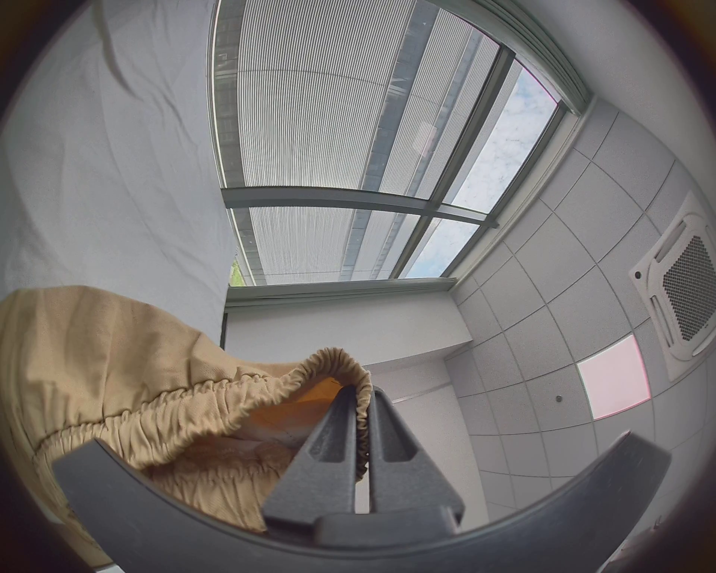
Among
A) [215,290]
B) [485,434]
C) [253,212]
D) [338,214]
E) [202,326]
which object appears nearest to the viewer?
[202,326]

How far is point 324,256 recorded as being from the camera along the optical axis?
174.1 cm

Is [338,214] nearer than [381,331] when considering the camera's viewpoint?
Yes

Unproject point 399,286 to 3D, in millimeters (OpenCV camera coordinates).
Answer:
(503, -7, 2270)

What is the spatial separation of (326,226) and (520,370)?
2.391 metres

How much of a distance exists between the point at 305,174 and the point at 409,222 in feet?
3.227

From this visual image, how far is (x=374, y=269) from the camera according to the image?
6.888ft

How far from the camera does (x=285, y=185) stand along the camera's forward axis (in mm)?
1199

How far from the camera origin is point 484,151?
3.945 ft

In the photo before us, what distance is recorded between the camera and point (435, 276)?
2594mm

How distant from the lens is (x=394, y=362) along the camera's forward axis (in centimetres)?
200.8

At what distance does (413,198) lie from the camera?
5.039 ft

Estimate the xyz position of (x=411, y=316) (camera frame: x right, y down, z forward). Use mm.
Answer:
(658, 349, 2270)

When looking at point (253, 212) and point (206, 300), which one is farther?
point (253, 212)

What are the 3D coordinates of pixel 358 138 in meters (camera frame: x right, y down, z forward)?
(0.007, -0.938, 1.030)

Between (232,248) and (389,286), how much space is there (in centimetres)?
162.6

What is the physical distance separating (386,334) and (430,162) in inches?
66.35

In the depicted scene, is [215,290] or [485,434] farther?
[485,434]

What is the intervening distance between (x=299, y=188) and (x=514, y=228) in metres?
2.120

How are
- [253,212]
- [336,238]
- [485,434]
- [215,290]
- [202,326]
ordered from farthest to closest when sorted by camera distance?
[485,434] → [336,238] → [253,212] → [215,290] → [202,326]

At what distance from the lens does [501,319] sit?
1867 millimetres

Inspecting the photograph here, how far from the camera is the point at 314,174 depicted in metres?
1.188

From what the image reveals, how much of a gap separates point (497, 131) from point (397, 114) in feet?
2.886
